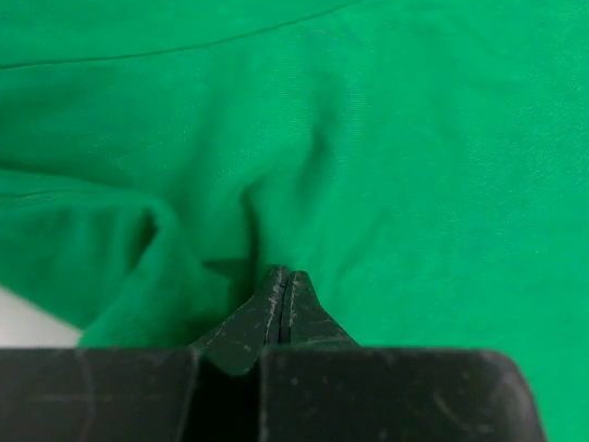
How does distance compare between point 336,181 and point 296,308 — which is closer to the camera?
point 296,308

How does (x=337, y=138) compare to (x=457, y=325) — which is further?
(x=457, y=325)

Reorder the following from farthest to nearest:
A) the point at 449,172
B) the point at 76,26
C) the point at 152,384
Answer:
the point at 449,172 > the point at 76,26 > the point at 152,384

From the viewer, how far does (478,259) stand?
20.2cm

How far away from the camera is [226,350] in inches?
3.11

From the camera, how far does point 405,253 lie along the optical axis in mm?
187

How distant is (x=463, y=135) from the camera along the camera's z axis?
189 millimetres

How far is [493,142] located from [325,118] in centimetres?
8.6

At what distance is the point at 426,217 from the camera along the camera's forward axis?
0.19m

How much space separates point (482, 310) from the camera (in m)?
0.21

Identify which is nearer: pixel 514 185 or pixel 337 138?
pixel 337 138

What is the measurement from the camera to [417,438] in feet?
0.10

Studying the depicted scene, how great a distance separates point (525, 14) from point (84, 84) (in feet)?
0.61

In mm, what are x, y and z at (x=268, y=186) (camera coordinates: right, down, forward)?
(-10, -13, 159)

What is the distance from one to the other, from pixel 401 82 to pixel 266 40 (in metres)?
0.06

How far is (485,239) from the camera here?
201 mm

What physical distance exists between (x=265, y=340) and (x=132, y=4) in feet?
0.39

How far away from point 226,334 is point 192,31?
0.11 metres

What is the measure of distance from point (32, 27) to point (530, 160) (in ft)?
0.69

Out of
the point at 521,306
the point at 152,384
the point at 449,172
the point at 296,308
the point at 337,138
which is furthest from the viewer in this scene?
the point at 521,306

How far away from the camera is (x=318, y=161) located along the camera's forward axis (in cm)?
16.5

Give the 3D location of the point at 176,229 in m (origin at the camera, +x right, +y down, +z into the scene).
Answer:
(-0.042, 0.003, 0.152)

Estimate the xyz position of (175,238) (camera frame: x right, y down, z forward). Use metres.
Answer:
(-0.042, 0.006, 0.152)
